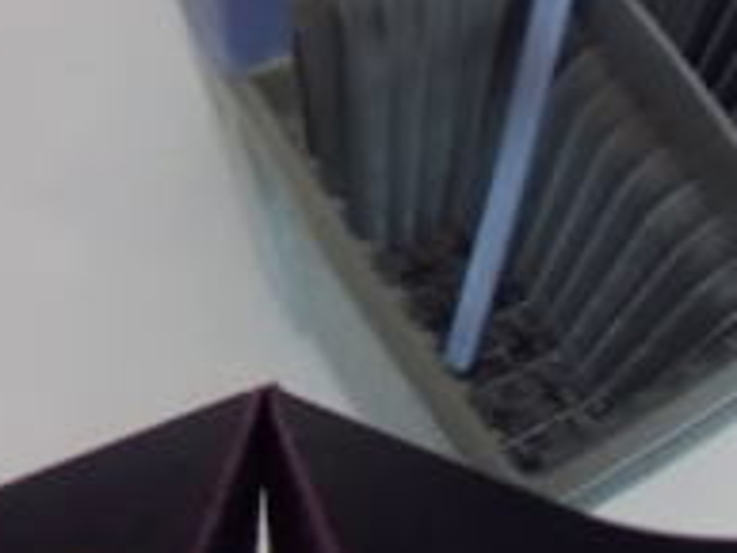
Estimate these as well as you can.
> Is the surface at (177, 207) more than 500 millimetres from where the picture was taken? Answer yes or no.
No.
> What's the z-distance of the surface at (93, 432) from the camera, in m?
0.212 metres.
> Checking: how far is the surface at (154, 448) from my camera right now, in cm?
7.5 centimetres.
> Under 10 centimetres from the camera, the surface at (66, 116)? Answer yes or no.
No.
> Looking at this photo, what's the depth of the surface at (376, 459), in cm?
7.4 centimetres.
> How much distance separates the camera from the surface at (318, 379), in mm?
218 millimetres.
